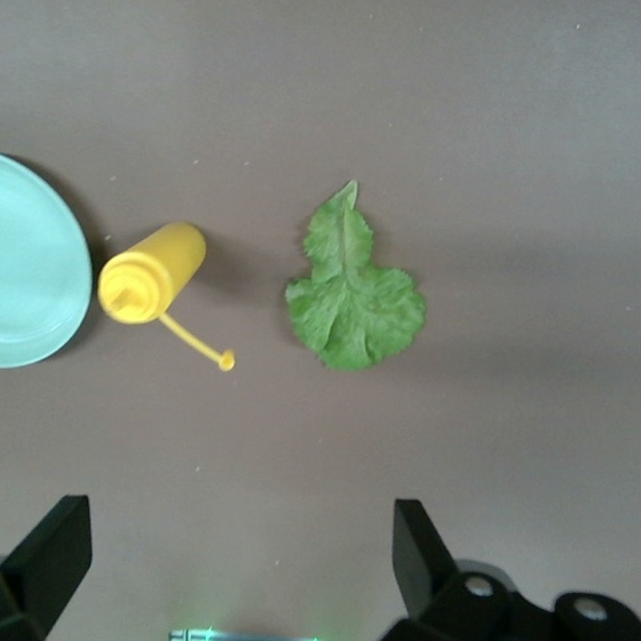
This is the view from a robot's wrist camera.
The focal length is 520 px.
Which horizontal direction in the frame leads the yellow squeeze bottle to the leaf? -> Right.
To get the yellow squeeze bottle over to the leaf, would it have to move closer to the camera or farther from the camera? -> Farther.
